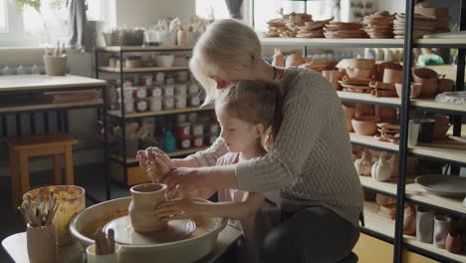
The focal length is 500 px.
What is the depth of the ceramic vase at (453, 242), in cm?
217.2
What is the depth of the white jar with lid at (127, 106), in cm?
391.2
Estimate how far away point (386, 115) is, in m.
2.730
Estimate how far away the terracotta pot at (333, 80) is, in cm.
274.8
